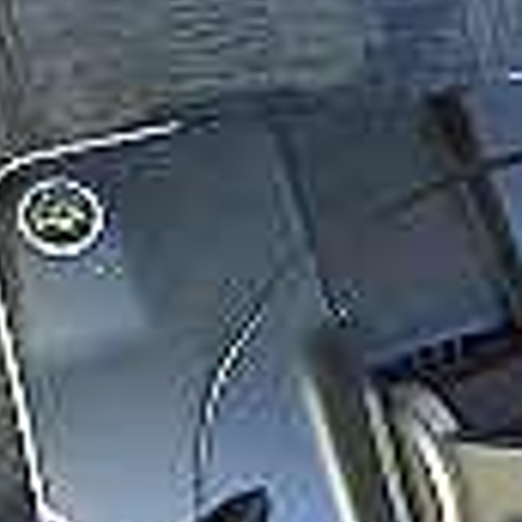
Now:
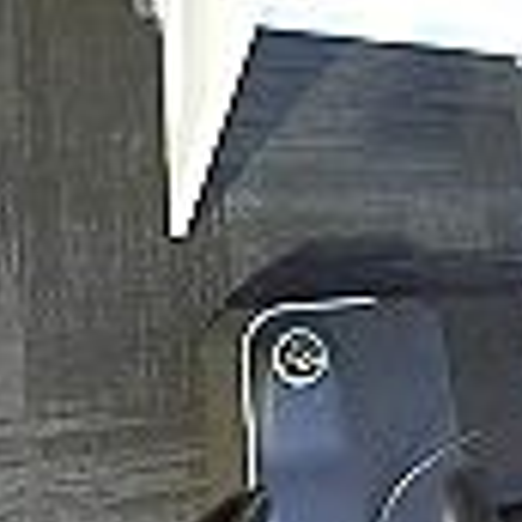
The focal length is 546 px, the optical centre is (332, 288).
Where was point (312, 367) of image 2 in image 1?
[82, 228]
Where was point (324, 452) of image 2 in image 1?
[120, 336]
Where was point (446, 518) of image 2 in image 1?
[307, 390]
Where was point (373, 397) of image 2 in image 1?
[184, 253]
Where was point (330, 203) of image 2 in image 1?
[167, 39]
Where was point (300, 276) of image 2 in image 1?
hidden
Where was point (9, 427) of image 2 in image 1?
out of view
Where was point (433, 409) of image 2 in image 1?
[276, 255]
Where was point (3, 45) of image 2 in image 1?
out of view
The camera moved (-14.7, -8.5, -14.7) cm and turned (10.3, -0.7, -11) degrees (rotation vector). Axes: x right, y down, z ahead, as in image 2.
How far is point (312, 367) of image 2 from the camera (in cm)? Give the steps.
In image 1: (82, 228)
Lens distortion: small
With the camera's turn undone = (82, 228) rotated by (-10.3, 0.7, 11) degrees = (99, 281)
Parallax in x = 99 - 312 = -213 px
Pixels from centre = 99 - 332 = -233 px
Depth = (focal length * move right - pixels from centre * move ahead) / parallax = (546 * (-14.7) - (-233) * (-14.7)) / (-213) = (-8026.2 - 3425.1) / (-213) = -11451.3 / (-213) = 53.8 cm
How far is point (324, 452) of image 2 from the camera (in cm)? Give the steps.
In image 1: (120, 336)
Lens distortion: small
With the camera's turn undone = (120, 336) rotated by (-10.3, 0.7, 11) degrees = (107, 394)
Parallax in x = 107 - 324 = -217 px
Pixels from centre = 107 - 332 = -225 px
Depth = (focal length * move right - pixels from centre * move ahead) / parallax = (546 * (-14.7) - (-225) * (-14.7)) / (-217) = (-8026.2 - 3307.5) / (-217) = -11333.7 / (-217) = 52.2 cm
